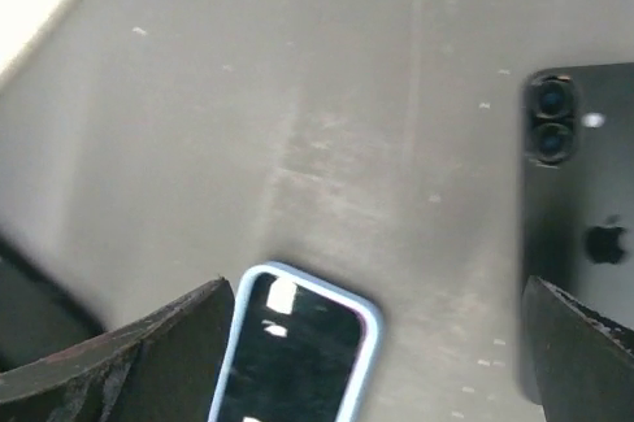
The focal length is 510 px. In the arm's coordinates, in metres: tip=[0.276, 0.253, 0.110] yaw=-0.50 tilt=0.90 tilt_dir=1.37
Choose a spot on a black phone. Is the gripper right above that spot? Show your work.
Black phone: pixel (615, 133)
Spot straight below the gripper: (451, 260)
Gap right in the picture ≈ 0.070 m
Gap up in the picture ≈ 0.056 m
Picture right, in the arm's axes = (cos(yaw), sin(yaw)) = (cos(-0.50), sin(-0.50)) = (0.878, -0.479)
Picture up, in the arm's axes = (-sin(yaw), cos(yaw)) = (0.479, 0.878)
Move = gap right * picture right + gap up * picture up = 0.070 * (0.878, -0.479) + 0.056 * (0.479, 0.878) = (0.088, 0.016) m
Goal = tip + move = (0.276, 0.253) + (0.088, 0.016) = (0.364, 0.269) m
Length of the move = sqrt(0.088^2 + 0.016^2) = 0.089 m
Lined up (within 0.02 m)? 0.089 >= 0.02, so no
